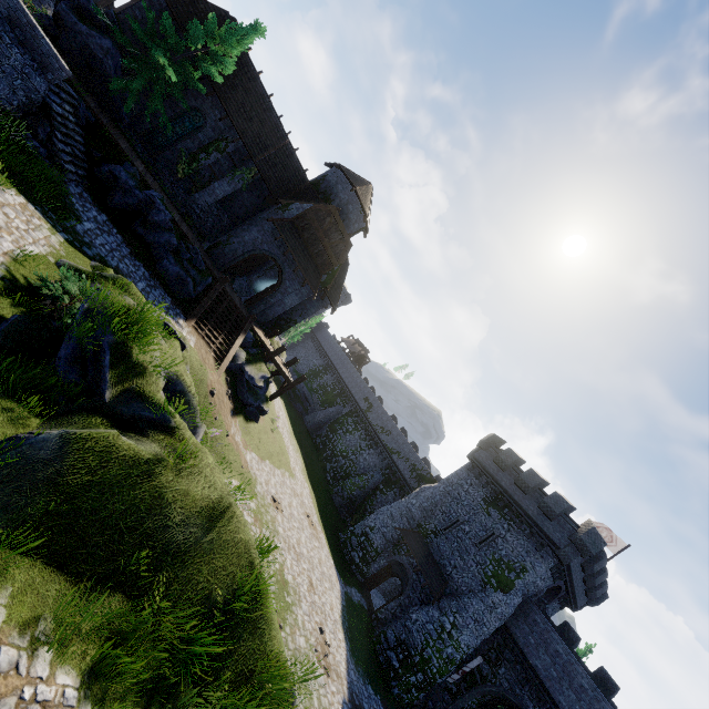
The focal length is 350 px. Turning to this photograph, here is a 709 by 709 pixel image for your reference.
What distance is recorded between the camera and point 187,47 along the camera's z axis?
20.3m

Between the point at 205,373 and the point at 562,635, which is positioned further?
the point at 562,635

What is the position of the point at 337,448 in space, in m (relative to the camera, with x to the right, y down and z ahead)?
(-2.19, 11.92, 45.12)

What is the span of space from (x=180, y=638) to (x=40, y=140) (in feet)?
58.3

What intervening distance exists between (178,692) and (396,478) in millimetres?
34776

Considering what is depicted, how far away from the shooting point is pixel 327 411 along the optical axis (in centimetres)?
4959

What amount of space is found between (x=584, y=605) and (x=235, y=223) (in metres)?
41.4

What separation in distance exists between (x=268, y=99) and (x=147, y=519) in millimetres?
27473

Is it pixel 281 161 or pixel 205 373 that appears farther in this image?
pixel 281 161

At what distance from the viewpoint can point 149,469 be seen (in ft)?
19.3

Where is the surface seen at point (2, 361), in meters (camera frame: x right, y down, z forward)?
(-5.83, 0.12, 5.88)

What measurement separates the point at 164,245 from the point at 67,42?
32.2 feet

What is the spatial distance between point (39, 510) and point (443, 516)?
30.2 metres

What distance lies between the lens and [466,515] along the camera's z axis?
1150 inches

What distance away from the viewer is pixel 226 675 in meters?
5.65

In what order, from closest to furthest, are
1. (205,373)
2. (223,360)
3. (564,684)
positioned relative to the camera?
(205,373), (223,360), (564,684)

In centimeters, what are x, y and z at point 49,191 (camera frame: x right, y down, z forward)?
(-1065, -570, 1237)

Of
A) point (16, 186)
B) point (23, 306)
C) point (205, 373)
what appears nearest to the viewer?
point (23, 306)

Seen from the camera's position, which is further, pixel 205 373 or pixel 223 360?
pixel 223 360

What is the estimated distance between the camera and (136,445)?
6043mm

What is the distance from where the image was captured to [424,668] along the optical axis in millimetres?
22875

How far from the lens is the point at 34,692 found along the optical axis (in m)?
3.53

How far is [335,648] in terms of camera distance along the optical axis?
17.5 meters
